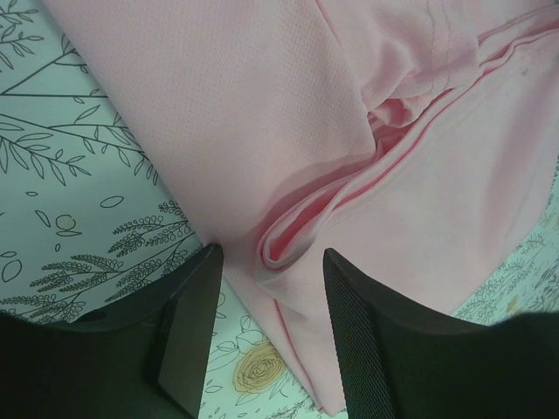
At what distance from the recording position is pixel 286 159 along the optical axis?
5.83 inches

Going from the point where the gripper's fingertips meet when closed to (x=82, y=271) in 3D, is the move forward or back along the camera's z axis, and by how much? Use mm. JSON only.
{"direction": "back", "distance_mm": 22}

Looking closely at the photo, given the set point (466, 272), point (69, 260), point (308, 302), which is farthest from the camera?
point (466, 272)

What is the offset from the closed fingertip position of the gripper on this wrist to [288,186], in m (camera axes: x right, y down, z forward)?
(0.009, -0.030, 0.004)

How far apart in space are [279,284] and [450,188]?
5.11 inches

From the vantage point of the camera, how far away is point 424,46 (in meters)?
0.144

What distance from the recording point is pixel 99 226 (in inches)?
4.89

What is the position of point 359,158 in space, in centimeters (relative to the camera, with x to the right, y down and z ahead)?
(4.1, -2.5, 16.0)

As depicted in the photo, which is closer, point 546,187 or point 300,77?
point 300,77

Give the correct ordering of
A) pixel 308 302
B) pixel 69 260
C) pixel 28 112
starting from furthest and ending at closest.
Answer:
pixel 308 302 > pixel 69 260 > pixel 28 112

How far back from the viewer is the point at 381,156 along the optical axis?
0.165 metres

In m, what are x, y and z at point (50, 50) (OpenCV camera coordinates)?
(-0.065, -0.047, 0.098)

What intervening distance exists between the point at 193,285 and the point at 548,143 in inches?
11.11

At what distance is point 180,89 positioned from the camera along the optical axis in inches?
4.58

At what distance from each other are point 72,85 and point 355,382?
0.118 metres

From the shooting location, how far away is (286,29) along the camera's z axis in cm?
12.3

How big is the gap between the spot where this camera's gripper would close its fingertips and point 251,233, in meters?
0.012

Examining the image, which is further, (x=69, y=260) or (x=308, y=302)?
(x=308, y=302)

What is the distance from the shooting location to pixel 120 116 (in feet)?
0.374

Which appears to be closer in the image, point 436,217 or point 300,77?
point 300,77

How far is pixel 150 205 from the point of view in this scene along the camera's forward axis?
0.131 m

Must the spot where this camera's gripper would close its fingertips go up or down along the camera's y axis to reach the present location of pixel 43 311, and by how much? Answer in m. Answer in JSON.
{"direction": "down", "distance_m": 0.018}

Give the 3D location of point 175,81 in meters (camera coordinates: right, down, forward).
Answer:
(-0.032, -0.044, 0.115)

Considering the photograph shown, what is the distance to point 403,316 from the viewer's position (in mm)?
75

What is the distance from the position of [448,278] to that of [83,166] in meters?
0.247

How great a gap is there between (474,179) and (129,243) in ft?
0.700

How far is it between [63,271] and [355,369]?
0.106 m
